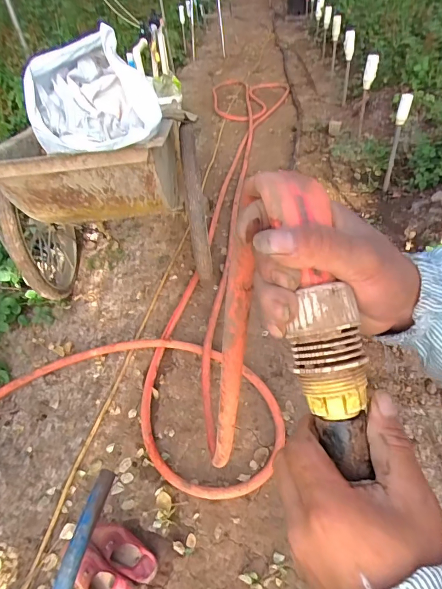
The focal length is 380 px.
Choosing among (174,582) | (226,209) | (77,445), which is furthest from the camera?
(226,209)

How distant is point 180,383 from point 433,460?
859 mm

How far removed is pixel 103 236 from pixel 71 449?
133.3 cm

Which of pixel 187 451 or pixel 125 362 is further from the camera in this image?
pixel 125 362

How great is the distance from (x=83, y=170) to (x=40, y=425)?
88.7 cm

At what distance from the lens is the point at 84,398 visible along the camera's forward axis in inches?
56.02

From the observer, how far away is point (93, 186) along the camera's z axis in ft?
4.244

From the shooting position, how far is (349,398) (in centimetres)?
21.7

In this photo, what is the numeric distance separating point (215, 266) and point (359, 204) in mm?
983

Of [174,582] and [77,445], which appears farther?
[77,445]

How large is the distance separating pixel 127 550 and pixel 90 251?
1.527 meters

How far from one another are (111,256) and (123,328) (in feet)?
1.861

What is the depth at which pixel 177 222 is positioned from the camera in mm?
2321

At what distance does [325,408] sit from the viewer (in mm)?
221

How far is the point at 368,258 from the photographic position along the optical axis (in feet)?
0.708

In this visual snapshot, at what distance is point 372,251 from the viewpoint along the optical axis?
0.218m

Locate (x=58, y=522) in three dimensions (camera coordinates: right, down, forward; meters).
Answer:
(-0.471, 0.662, 1.111)

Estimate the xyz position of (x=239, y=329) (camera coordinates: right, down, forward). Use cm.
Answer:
(2.3, 4.4, 47.5)

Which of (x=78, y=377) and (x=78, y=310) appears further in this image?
(x=78, y=310)

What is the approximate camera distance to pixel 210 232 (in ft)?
7.523

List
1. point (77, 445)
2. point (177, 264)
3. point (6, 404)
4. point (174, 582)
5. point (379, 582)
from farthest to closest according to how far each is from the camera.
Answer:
point (177, 264), point (6, 404), point (77, 445), point (174, 582), point (379, 582)

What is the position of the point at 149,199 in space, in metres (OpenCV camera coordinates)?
(-0.263, -0.347, 1.407)

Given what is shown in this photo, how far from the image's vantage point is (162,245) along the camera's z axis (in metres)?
2.183
